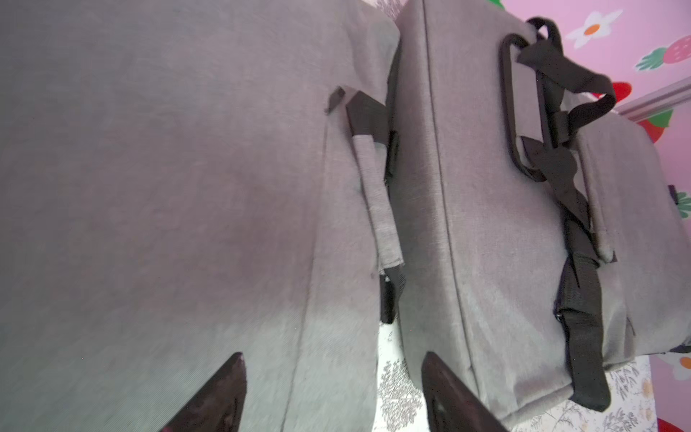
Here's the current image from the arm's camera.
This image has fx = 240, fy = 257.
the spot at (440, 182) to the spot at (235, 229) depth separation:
4.8 centimetres
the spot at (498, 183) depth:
22.0 centimetres
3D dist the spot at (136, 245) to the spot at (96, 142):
5.5 centimetres
